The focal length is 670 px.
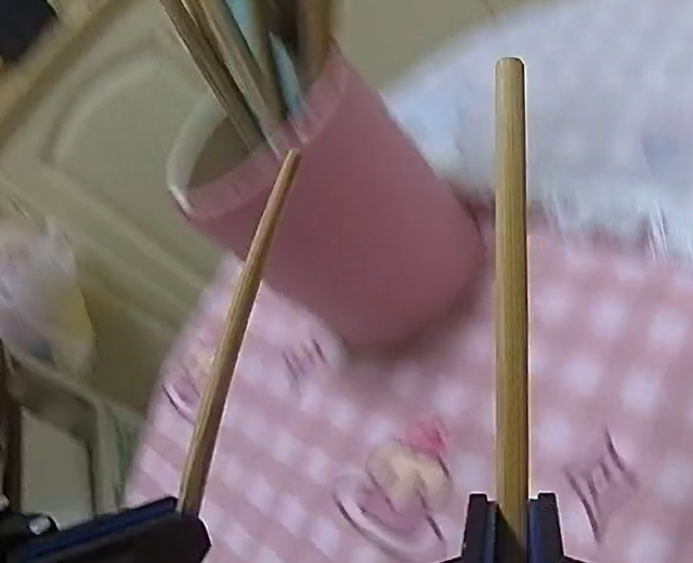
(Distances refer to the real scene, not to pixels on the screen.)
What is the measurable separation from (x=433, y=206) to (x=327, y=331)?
3.50 inches

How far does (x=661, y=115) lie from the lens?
0.895ft

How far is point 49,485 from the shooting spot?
1.004 metres

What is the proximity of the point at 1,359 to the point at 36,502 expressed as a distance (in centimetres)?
23.1

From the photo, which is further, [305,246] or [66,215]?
[66,215]

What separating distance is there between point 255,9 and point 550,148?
152 mm

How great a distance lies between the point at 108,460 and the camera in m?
1.132

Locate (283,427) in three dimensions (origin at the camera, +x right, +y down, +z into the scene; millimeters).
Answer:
(-32, 70, 322)

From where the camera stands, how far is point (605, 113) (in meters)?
0.294

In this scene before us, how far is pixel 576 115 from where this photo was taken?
0.305m

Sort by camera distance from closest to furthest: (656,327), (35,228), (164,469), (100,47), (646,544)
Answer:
(646,544) < (656,327) < (164,469) < (100,47) < (35,228)

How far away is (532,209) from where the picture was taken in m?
0.290

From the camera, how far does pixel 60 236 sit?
47.43 inches

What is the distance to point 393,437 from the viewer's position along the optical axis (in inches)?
10.88

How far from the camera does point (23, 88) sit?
1058 millimetres

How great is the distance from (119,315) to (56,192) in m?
0.340

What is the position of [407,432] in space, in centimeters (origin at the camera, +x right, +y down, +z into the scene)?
(2.5, 6.3, 27.3)

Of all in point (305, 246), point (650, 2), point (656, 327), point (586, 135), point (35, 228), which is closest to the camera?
point (656, 327)

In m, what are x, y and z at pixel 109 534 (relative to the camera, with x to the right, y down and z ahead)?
(-0.085, 0.082, 0.209)

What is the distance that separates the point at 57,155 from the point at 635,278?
3.772 ft

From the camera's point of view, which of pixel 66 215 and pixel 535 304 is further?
pixel 66 215

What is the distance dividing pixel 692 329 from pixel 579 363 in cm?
4.5

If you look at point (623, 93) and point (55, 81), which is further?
point (55, 81)
